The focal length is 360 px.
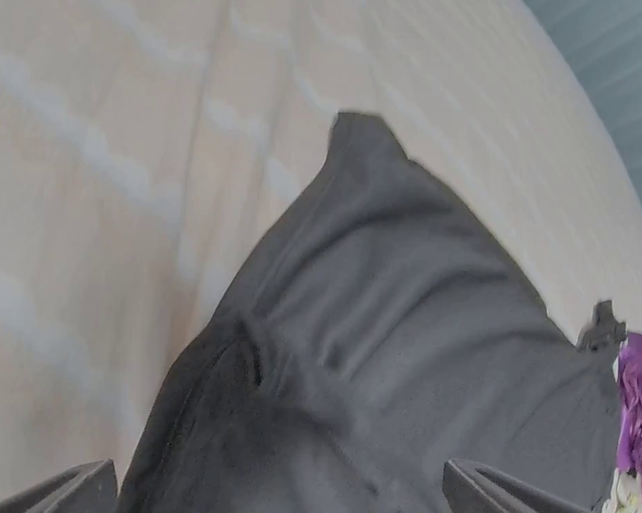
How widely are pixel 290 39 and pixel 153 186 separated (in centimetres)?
15.4

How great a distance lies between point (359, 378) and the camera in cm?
17.9

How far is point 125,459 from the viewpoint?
0.11m

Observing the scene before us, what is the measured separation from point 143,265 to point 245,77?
0.13m

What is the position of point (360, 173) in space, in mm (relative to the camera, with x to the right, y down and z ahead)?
(23, -48, 209)

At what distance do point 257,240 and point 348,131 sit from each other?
0.10m

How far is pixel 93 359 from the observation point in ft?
0.39

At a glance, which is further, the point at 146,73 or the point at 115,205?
the point at 146,73

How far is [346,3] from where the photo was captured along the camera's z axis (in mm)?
294

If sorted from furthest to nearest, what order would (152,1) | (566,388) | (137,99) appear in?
(566,388) > (152,1) > (137,99)

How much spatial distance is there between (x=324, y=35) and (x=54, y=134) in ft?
0.69

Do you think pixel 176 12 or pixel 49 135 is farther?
pixel 176 12

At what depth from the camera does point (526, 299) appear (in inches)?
11.88

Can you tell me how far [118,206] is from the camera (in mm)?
142

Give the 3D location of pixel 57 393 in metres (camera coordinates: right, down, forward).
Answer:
(-0.100, 0.051, 0.107)

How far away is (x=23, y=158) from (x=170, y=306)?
9.4 centimetres

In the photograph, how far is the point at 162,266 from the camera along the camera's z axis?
0.14 metres

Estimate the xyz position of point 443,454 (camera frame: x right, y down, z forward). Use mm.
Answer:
(80, 122, 201)

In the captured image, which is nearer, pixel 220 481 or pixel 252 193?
pixel 220 481

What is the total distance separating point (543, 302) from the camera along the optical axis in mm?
331

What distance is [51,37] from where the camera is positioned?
0.14 m

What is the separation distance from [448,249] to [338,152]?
0.10 meters

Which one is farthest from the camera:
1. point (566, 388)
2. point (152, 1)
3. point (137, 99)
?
point (566, 388)
